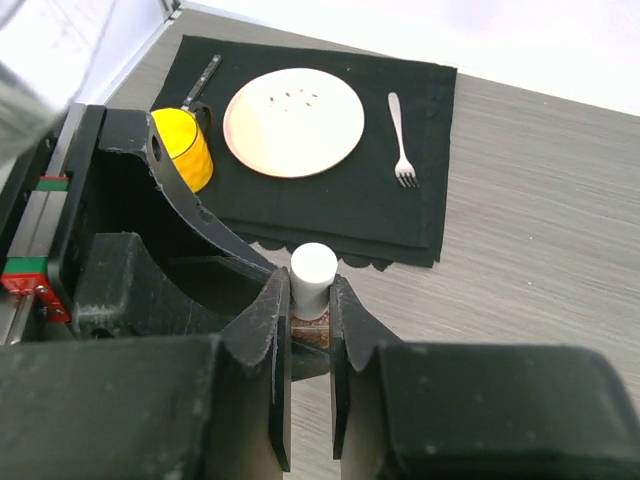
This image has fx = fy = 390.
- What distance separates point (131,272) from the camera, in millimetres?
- 83 mm or so.
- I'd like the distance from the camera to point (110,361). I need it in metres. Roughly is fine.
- Looks like 0.03 m.
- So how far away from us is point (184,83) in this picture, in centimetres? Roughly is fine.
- 63 cm, roughly.
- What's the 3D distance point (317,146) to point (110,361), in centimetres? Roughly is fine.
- ~55 cm
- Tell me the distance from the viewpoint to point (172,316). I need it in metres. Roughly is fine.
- 0.10 m or so.
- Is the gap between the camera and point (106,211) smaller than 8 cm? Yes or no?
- no
